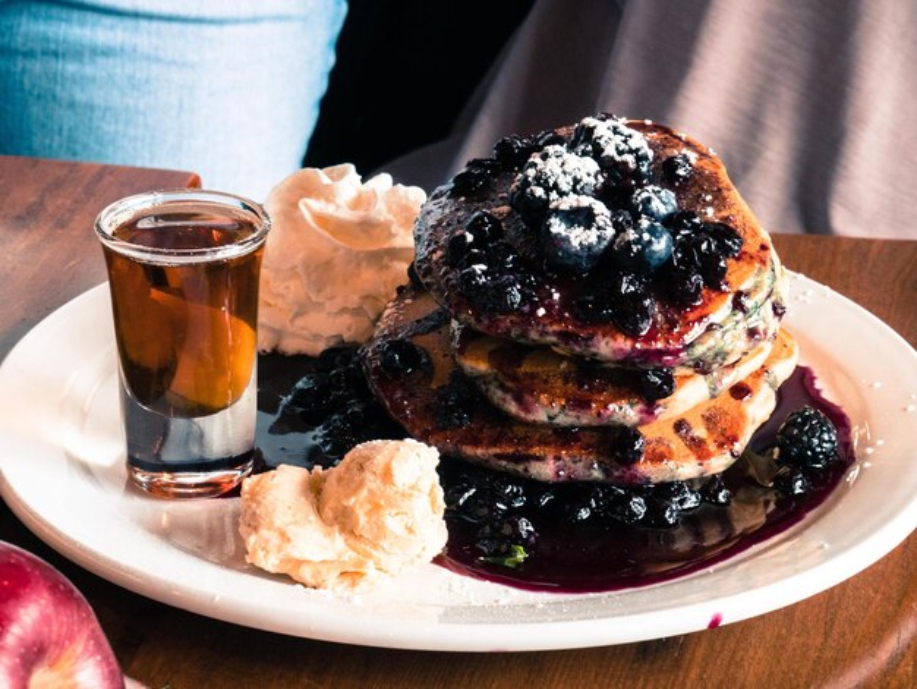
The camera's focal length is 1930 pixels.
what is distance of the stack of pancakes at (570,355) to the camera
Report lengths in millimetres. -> ~517 millimetres.
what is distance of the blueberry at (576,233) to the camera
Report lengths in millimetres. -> ~500 millimetres.
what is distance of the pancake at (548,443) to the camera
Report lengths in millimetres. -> ~519 millimetres.
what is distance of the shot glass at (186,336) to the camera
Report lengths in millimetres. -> ~502 millimetres.
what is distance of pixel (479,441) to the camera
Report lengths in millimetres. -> ~523 millimetres.
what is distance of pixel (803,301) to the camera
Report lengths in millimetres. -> ~626 millimetres.
